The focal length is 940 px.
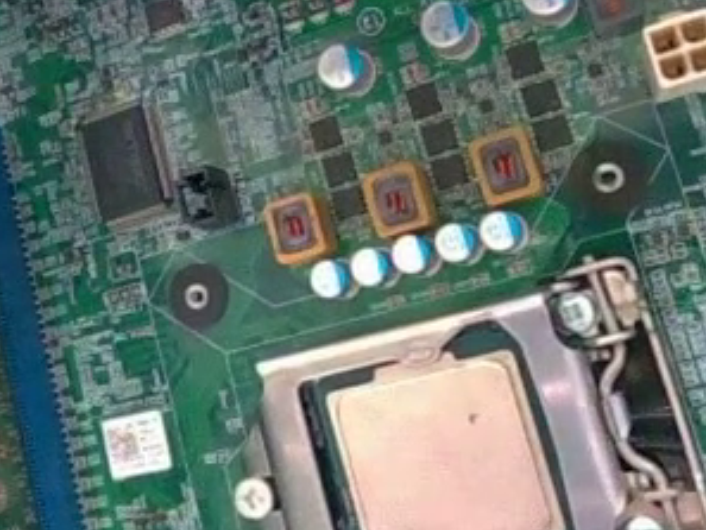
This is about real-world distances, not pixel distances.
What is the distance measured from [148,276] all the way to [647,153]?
0.300 feet

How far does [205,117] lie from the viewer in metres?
0.177

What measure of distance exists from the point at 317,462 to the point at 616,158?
71mm

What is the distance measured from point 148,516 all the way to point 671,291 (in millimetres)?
101

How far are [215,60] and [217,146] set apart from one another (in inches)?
0.65

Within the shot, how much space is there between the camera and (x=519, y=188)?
156 mm

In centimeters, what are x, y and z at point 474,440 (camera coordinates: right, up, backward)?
(1.9, -2.8, -15.7)

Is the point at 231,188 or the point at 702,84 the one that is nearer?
the point at 702,84

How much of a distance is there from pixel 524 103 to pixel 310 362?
0.189 ft

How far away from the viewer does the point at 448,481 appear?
15.8cm

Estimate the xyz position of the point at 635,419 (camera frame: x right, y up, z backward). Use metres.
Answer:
(0.044, -0.024, -0.155)

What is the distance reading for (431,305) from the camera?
165 mm

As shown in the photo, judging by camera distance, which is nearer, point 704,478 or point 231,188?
point 704,478

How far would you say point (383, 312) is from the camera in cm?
16.7

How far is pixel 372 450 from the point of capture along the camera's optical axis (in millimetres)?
162

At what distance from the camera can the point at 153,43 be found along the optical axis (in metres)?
0.180

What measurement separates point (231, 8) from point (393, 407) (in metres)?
0.080

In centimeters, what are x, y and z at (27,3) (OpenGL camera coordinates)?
(-6.8, 5.5, -18.7)

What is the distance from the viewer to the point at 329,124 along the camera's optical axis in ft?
0.557

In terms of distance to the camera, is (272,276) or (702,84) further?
(272,276)

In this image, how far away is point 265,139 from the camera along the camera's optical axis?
174mm
